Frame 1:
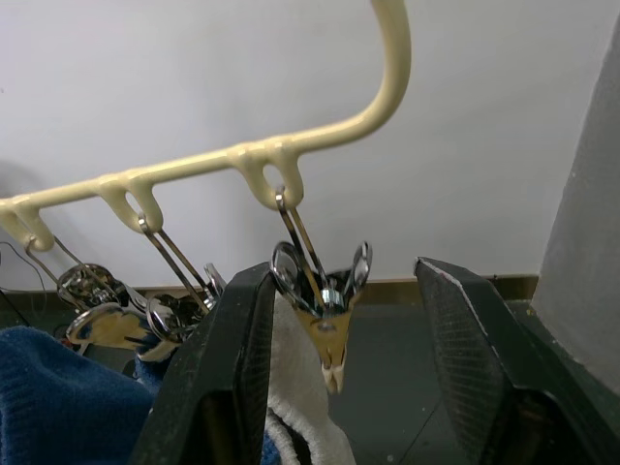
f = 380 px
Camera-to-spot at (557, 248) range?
87.5 centimetres
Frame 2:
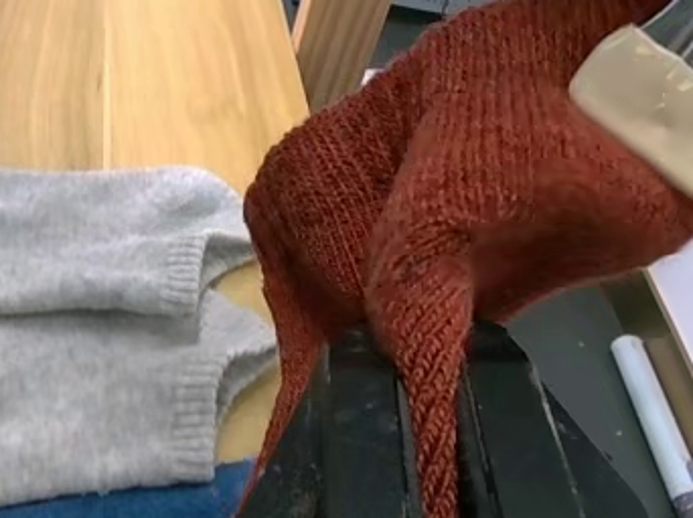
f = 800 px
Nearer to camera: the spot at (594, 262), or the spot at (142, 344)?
The spot at (594, 262)
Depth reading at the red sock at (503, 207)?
8.2 centimetres
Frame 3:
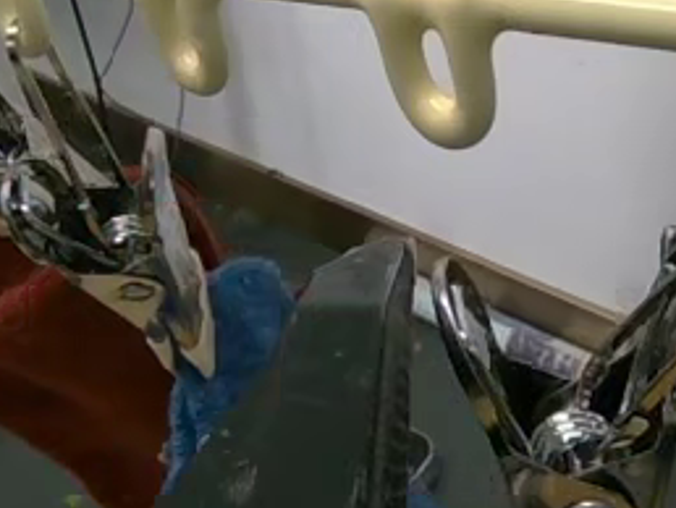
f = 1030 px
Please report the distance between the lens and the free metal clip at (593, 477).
8.9 centimetres
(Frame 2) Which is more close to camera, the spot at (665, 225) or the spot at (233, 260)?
The spot at (665, 225)
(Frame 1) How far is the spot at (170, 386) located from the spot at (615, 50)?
91.7 centimetres
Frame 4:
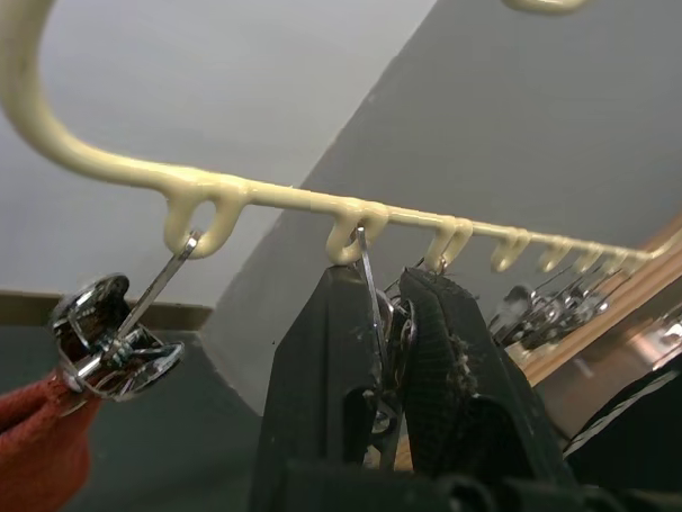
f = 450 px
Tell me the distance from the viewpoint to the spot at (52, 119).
7.8 centimetres
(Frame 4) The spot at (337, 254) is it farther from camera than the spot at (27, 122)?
Yes
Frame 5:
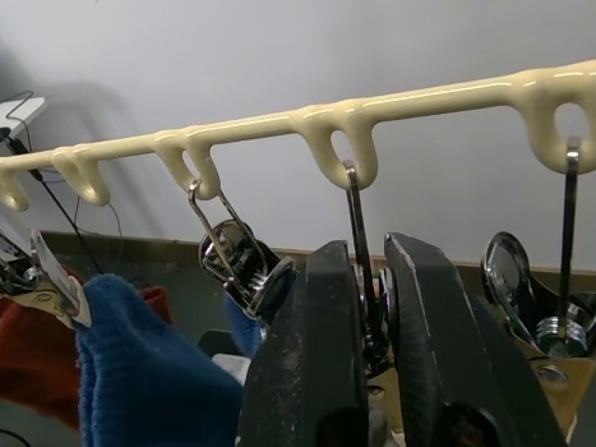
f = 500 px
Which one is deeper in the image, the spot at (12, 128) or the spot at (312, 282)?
The spot at (12, 128)
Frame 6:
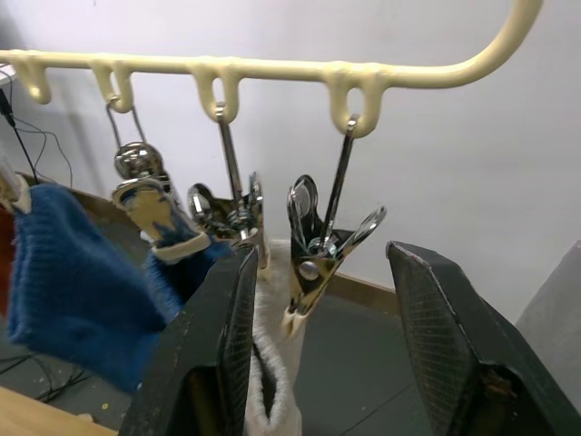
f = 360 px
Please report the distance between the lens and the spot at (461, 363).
6.4 centimetres
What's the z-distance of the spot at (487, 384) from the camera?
6.1 centimetres
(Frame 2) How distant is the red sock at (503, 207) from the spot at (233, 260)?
25.9 centimetres
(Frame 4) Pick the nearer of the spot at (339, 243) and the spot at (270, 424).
The spot at (270, 424)
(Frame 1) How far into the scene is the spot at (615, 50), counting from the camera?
67.8 centimetres
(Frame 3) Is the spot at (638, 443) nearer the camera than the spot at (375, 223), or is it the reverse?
The spot at (638, 443)
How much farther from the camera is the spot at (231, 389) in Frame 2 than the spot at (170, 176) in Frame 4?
20.8 centimetres
